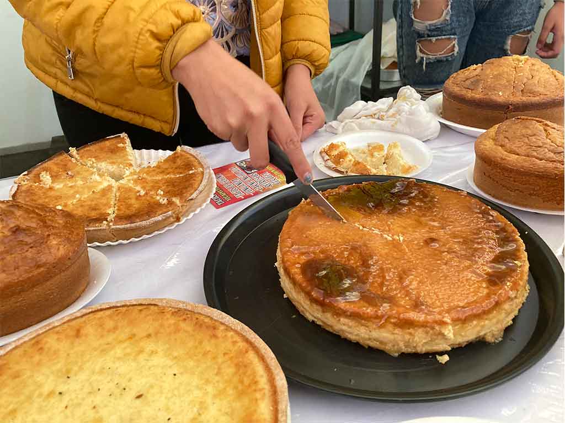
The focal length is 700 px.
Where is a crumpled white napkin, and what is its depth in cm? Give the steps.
Pixel: (390, 116)
Endpoints: (326, 123), (432, 116)
Span in the image = √((432 - 326)² + (123 - 116)²) = 106 px
Physical span ≈ 17.1 cm
Depth = focal length · physical span / span in the image = 700 · 17.1 / 106 = 112.9 cm
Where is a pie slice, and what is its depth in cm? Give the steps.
Pixel: (76, 202)
Endpoints: (17, 187), (112, 210)
Span in the image = √((112 - 17)² + (210 - 187)²) = 98 px
Physical span ≈ 12.7 cm
Depth = focal length · physical span / span in the image = 700 · 12.7 / 98 = 90.7 cm
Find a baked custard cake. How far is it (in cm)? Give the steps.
Pixel: (403, 267)
Endpoints: (278, 252), (527, 280)
Span in the image = √((527 - 278)² + (280 - 252)²) = 251 px
Physical span ≈ 26.6 cm
Depth = focal length · physical span / span in the image = 700 · 26.6 / 251 = 74.2 cm
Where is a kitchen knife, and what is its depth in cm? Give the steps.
Pixel: (302, 187)
Endpoints: (268, 140), (341, 220)
Span in the image = √((341 - 268)² + (220 - 140)²) = 108 px
Physical span ≈ 12.8 cm
Depth = focal length · physical span / span in the image = 700 · 12.8 / 108 = 83.0 cm
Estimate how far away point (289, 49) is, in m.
1.13
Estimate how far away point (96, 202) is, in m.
0.91
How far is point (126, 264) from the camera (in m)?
0.84
